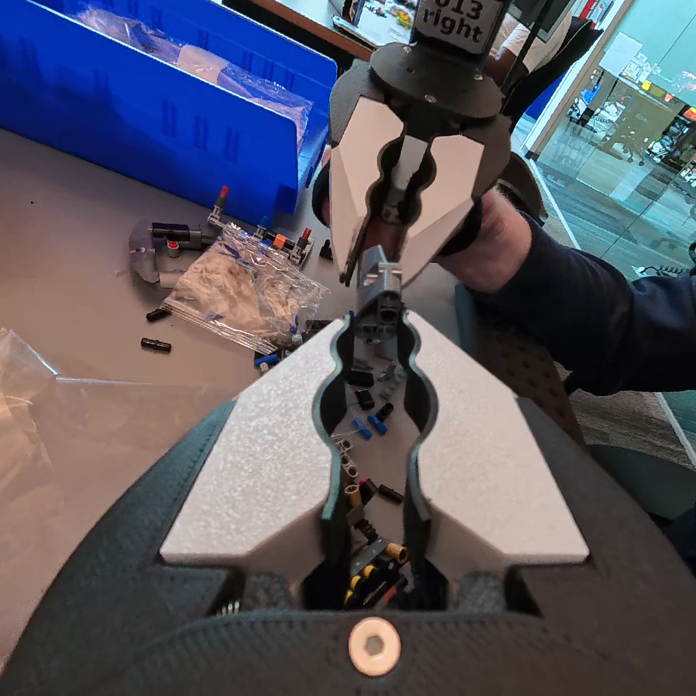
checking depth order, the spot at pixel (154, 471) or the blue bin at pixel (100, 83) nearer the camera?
spot at pixel (154, 471)

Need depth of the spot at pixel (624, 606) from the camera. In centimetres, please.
5.3

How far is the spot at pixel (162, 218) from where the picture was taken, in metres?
0.347

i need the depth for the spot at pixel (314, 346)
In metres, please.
0.114

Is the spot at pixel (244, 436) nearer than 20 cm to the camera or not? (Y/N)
Y

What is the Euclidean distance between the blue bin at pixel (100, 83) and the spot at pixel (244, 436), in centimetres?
34.1

